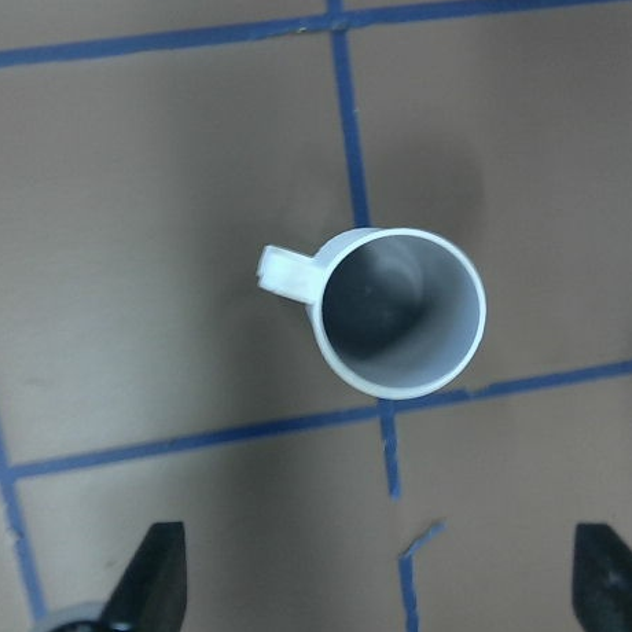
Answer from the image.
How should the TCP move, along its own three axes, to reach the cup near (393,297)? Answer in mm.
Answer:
right by 28 mm, then up by 38 mm, then forward by 243 mm
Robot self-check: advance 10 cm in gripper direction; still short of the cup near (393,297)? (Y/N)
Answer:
Y
